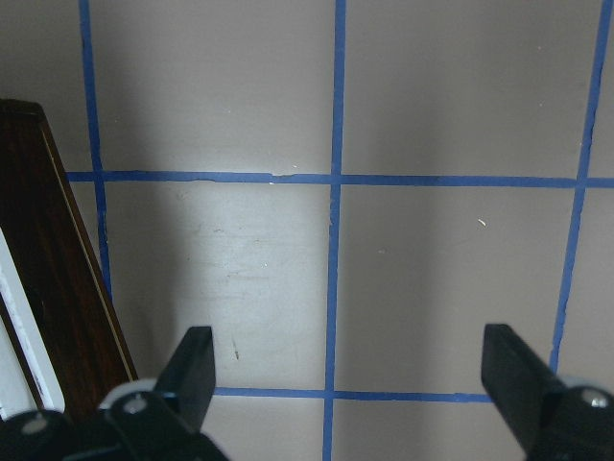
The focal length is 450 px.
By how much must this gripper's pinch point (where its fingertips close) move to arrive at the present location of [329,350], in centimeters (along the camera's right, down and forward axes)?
(0.4, 9.1, 32.3)

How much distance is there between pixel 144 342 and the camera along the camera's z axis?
48.6cm

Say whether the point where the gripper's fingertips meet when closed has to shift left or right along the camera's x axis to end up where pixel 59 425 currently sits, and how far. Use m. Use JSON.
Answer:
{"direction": "left", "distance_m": 0.066}

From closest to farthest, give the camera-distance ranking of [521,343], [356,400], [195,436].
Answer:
1. [195,436]
2. [521,343]
3. [356,400]

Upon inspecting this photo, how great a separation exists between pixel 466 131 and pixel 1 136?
410 mm

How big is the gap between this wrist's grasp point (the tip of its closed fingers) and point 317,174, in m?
0.297

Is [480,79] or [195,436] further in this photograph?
[480,79]

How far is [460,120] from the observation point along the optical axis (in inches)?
16.78

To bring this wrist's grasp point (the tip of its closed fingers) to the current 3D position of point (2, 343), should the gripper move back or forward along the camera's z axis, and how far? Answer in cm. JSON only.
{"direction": "forward", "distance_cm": 14.4}

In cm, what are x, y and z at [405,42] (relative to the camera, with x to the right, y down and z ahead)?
(8.3, -17.1, 41.2)

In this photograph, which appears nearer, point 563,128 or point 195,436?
point 195,436

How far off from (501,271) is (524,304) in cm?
4.6

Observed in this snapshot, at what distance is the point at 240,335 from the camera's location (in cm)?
48.2

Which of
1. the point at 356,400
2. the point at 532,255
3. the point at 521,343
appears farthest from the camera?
the point at 356,400

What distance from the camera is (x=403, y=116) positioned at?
427mm

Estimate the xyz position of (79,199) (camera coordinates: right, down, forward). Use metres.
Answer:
(-0.238, -0.030, 0.453)

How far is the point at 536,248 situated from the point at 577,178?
77 millimetres

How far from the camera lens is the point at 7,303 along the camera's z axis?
0.983 ft

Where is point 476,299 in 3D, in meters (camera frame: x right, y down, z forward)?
(0.167, 0.073, 0.465)

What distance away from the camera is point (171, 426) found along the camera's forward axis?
0.094 m

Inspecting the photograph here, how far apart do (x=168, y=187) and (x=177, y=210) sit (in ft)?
0.081

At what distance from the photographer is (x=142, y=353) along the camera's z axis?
489 mm

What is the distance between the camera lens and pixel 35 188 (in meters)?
0.400

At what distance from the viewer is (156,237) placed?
1.510 feet

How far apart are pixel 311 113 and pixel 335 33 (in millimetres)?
75

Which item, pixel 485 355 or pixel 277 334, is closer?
pixel 485 355

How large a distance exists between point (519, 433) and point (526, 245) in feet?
1.215
